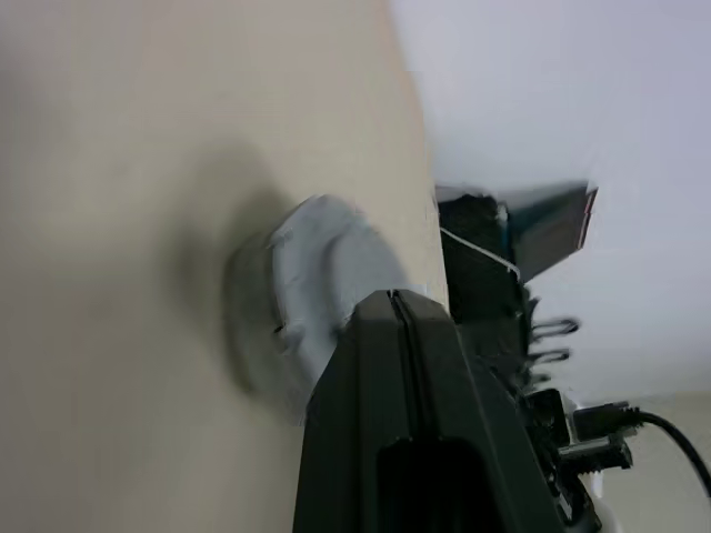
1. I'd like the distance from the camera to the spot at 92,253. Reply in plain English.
The spot at 92,253 appears at a camera distance of 10.9 centimeters.
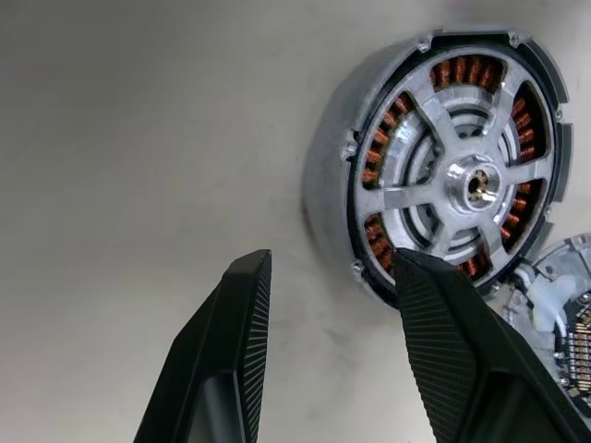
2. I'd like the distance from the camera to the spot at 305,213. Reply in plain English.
The spot at 305,213 appears at a camera distance of 12.7 centimeters.
